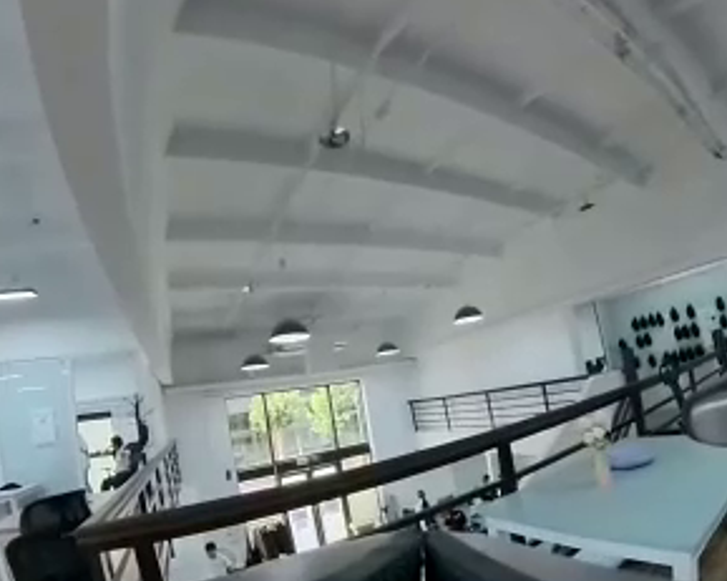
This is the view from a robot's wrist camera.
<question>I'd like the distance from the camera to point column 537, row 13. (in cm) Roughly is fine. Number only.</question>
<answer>244</answer>
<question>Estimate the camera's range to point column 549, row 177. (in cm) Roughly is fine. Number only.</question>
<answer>503</answer>
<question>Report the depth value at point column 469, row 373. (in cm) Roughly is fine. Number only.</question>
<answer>711</answer>
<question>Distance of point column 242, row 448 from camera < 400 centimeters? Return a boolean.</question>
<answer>false</answer>
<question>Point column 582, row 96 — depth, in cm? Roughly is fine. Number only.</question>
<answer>335</answer>
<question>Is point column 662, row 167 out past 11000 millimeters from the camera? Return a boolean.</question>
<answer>false</answer>
